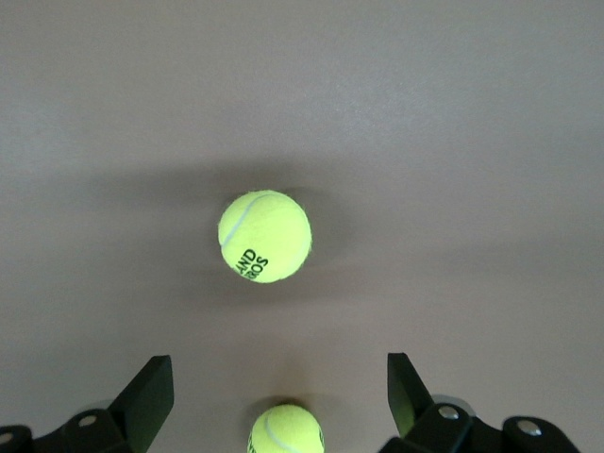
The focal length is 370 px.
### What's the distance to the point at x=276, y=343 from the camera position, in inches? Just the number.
12.8

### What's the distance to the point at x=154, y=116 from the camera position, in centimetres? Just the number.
27.8

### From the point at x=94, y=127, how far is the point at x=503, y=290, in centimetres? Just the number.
35.9

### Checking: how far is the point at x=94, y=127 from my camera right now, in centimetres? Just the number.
27.9

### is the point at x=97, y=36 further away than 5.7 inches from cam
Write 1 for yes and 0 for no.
1

